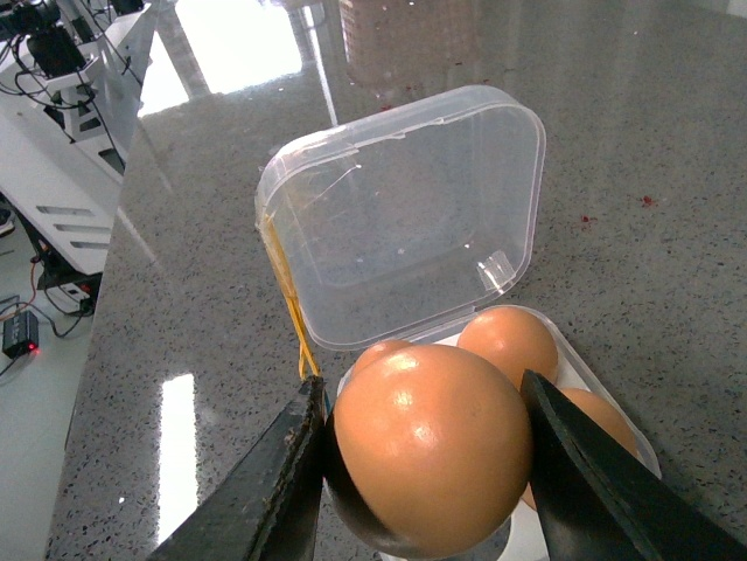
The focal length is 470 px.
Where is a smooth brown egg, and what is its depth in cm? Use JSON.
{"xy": [428, 431], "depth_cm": 7.9}
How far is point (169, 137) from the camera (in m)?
0.541
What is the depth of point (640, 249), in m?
0.279
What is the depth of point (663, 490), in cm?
6.7
